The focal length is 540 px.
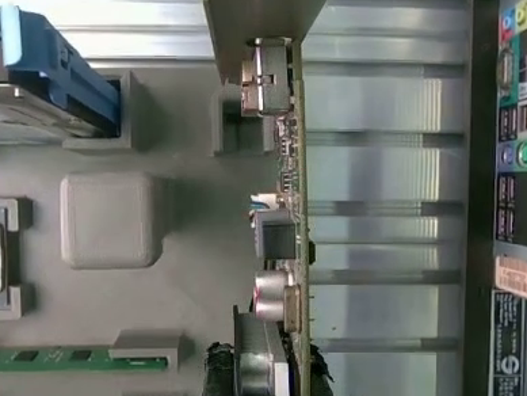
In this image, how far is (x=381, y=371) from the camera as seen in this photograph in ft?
1.020

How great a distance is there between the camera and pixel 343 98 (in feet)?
1.007

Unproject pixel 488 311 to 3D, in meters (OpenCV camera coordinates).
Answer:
(0.124, 0.063, 0.299)

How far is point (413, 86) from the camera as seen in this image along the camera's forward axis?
0.309 m

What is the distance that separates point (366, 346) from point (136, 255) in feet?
0.640

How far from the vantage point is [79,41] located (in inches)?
11.69

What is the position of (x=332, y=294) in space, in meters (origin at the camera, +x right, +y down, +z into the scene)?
(0.040, 0.056, 0.309)

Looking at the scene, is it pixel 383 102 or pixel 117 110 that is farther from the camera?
pixel 383 102

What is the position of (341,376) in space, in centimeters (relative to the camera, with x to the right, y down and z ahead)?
(4.5, 10.3, 30.8)

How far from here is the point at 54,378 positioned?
290mm

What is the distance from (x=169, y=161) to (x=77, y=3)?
10.4 centimetres

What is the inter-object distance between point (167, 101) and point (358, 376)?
7.53 inches

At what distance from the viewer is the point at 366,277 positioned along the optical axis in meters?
0.310

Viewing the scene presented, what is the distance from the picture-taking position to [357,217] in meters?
0.309

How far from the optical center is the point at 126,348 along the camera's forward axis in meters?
0.273

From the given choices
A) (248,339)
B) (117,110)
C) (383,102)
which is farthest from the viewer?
(383,102)

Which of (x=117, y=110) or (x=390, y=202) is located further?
(x=390, y=202)

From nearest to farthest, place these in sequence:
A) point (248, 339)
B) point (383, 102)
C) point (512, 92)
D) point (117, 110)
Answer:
point (248, 339), point (117, 110), point (512, 92), point (383, 102)

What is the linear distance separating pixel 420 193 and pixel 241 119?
0.372 feet

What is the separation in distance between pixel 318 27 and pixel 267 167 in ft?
0.277

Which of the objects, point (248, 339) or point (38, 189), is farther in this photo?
point (38, 189)

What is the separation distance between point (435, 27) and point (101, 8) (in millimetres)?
189

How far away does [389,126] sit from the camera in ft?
1.014
